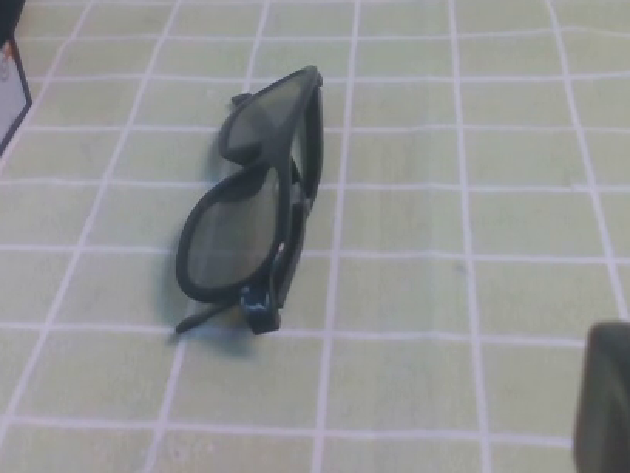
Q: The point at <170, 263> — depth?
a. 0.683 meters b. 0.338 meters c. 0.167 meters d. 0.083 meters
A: b
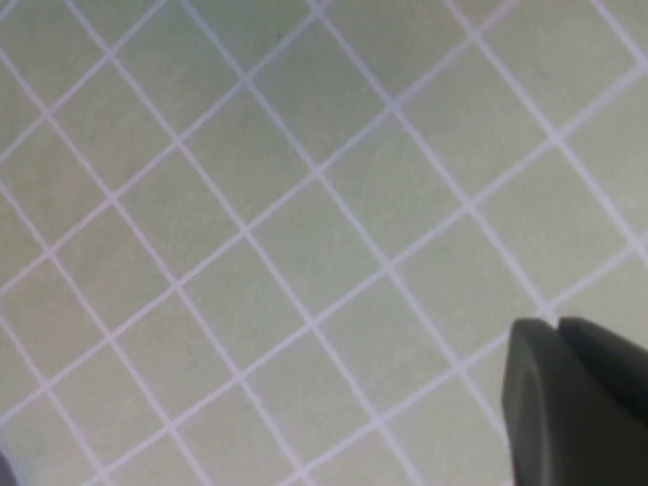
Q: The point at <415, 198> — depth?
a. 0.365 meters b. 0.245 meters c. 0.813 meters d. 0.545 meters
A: b
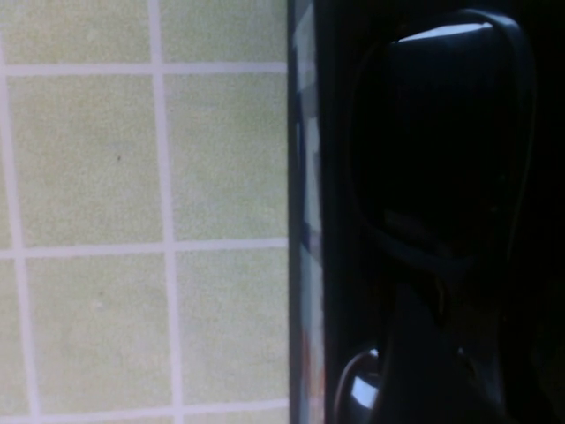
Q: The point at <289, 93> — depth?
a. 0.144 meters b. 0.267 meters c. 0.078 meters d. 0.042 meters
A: a
